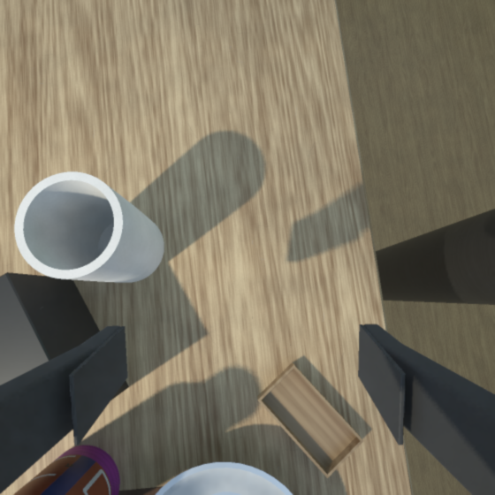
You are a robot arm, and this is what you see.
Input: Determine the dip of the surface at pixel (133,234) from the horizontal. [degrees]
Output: 90
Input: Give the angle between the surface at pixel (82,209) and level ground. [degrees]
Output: 89
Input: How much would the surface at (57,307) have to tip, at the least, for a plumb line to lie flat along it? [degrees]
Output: 0
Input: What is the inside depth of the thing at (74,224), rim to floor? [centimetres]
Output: 8.2
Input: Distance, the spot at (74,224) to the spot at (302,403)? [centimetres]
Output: 18.4
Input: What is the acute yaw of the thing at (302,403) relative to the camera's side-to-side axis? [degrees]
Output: 47
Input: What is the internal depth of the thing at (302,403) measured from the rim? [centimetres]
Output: 0.8
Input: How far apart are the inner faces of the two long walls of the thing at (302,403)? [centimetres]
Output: 2.9
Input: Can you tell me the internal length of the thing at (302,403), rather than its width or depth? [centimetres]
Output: 6.1
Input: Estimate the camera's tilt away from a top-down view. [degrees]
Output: 7
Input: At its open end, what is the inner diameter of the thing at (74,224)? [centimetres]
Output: 4.3
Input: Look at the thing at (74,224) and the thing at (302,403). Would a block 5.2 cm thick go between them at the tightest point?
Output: Yes.
